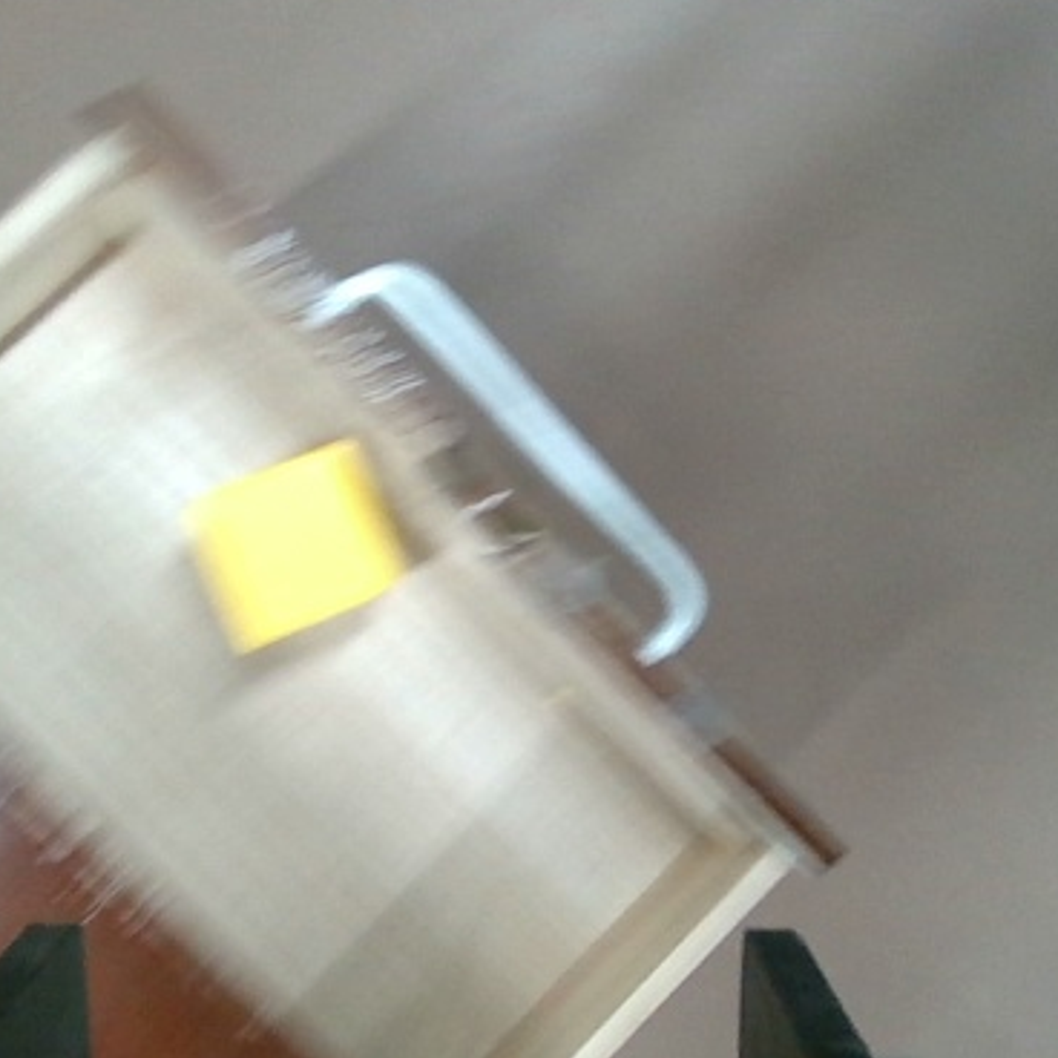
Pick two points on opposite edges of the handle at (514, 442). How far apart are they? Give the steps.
True span ~ 22.9 cm
Edges: (357, 276), (693, 631)
Span in pixels = sqrt((693 - 357)**2 + (631 - 276)**2) = 489 px
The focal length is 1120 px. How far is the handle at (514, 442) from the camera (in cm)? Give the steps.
Depth = focal length * true span / span in pixels = 1120 * 22.9 / 489 = 52.4 cm
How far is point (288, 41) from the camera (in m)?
0.504
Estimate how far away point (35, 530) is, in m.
0.353
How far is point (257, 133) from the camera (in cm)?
50.4
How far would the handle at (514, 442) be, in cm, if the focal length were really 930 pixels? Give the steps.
Depth = focal length * true span / span in pixels = 930 * 22.9 / 489 = 43.6 cm
